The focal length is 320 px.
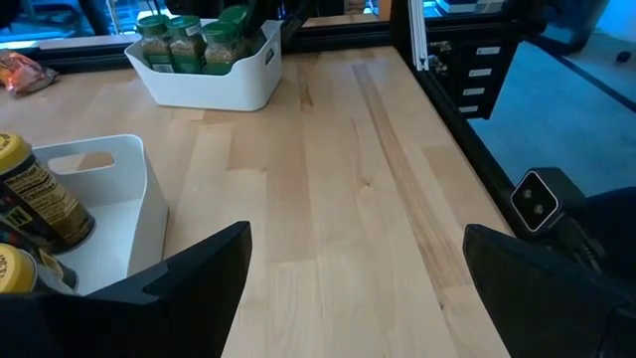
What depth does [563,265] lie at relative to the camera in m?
0.07

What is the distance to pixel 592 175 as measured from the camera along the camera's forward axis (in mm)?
1516

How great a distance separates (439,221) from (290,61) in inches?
15.88

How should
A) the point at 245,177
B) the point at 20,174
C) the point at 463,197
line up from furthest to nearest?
the point at 245,177 > the point at 463,197 > the point at 20,174

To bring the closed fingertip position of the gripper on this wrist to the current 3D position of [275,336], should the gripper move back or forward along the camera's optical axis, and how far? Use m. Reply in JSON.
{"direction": "forward", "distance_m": 0.137}

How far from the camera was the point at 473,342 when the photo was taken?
0.780 feet

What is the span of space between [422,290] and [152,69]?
45.5 centimetres

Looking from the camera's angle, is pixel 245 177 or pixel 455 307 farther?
pixel 245 177

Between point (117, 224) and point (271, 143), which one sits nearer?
point (117, 224)

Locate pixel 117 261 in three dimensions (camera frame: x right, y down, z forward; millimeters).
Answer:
(-187, 72, 293)

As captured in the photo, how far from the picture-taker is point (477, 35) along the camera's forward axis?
0.60 meters

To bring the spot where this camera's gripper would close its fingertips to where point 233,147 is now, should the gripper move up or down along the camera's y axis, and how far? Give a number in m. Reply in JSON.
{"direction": "up", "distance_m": 0.063}

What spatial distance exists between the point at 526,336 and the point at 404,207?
0.26 meters

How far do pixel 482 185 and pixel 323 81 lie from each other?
0.968 ft

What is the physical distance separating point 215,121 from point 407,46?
36.0 centimetres

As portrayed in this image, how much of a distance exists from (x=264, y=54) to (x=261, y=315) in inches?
12.74

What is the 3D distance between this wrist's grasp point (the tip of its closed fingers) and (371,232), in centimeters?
20.7

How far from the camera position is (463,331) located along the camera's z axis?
243 mm

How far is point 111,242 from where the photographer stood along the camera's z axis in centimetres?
30.7

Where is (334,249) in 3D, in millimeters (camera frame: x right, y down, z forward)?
(13, 62, 300)

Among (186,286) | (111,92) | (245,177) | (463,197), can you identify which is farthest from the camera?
(111,92)

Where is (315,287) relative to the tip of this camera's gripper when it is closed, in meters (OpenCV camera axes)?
(-0.015, 0.071, 0.164)

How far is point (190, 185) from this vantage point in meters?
0.36

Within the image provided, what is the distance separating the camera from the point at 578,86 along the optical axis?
2.08 m

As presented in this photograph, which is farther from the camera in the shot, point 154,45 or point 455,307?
point 154,45

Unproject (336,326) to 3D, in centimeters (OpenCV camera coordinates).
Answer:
(1.2, 11.3, 25.0)

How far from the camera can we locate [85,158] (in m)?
0.40
